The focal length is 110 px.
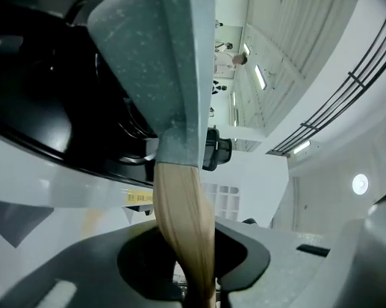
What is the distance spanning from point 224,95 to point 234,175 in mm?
4141

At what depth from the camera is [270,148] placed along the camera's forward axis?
9.842ft

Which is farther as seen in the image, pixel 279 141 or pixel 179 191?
pixel 279 141

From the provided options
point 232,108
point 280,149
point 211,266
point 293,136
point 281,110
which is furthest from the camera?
point 232,108

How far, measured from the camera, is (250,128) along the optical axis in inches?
106.76

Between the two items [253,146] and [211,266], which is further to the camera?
[253,146]

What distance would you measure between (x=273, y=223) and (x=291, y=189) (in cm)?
163.5

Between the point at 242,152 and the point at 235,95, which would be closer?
the point at 242,152

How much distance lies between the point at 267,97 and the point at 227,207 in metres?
3.407

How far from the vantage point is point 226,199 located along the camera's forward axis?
2786mm

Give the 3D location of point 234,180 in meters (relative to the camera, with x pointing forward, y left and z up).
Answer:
(3.000, -1.155, -0.725)

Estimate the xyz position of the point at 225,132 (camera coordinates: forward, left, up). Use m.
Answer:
(2.729, -0.813, 0.545)

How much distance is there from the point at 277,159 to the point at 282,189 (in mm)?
965

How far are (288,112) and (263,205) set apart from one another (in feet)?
8.220

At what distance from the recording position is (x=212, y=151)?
1.165 m

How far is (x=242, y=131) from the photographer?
2696mm

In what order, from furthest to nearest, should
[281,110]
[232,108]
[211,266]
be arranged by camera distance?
1. [232,108]
2. [281,110]
3. [211,266]

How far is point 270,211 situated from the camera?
105.34 inches

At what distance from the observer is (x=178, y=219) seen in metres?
0.067

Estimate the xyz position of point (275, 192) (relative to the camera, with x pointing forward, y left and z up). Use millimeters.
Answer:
(2852, -2528, -1145)

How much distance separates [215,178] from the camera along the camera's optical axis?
3.030 metres

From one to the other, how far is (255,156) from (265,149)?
0.354 metres

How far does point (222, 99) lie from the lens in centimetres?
510.4
